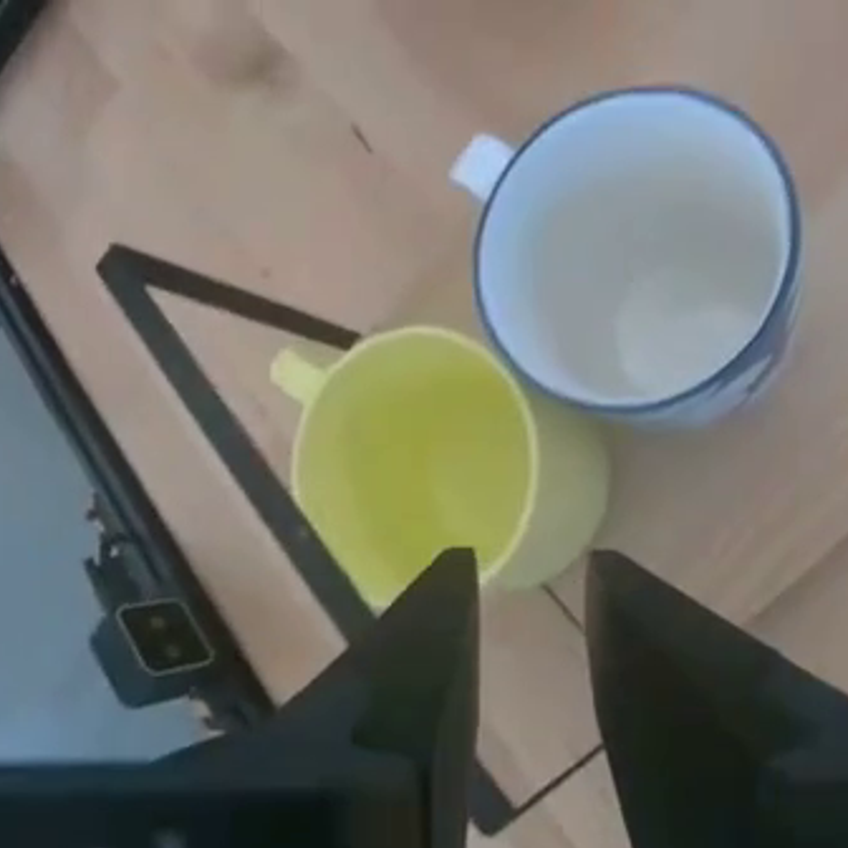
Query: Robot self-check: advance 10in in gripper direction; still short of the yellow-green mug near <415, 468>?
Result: no
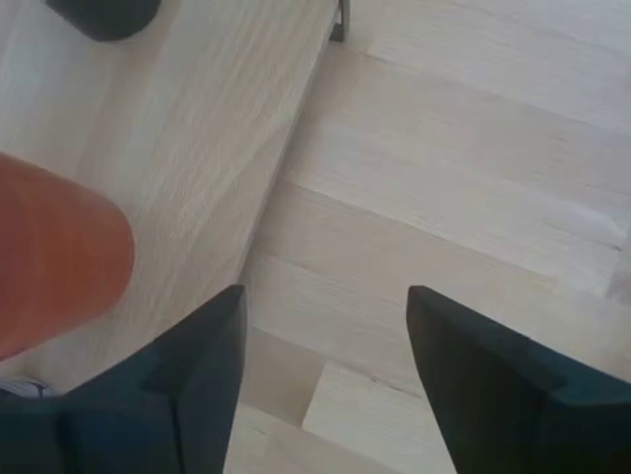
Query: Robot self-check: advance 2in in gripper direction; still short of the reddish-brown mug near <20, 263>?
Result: no
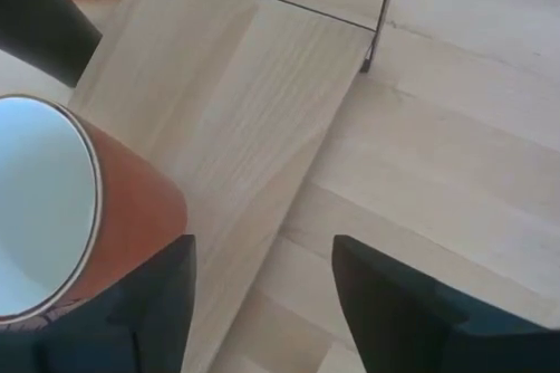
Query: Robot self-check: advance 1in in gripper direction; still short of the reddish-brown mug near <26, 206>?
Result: yes
